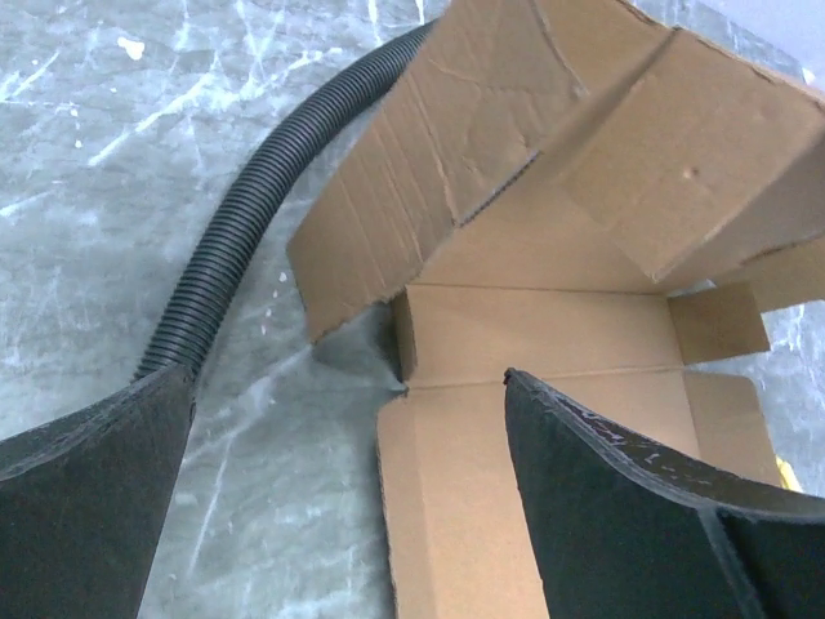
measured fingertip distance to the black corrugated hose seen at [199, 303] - 11.4 centimeters
